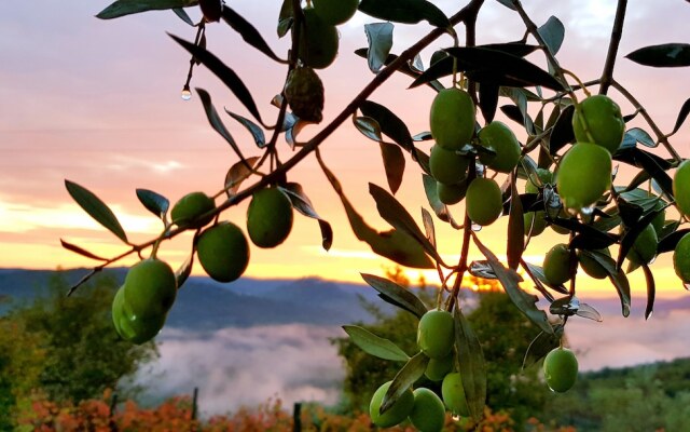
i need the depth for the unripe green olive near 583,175 Its depth is about 0.380 metres.
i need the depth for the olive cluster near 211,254 Its depth is about 0.394 metres.
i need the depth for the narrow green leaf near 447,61 Its depth is about 0.431 metres.
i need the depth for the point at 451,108 Its depth is about 0.412 metres.
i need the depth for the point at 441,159 Its depth is about 0.450 metres.
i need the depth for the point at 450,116 Its depth is about 0.412 metres.
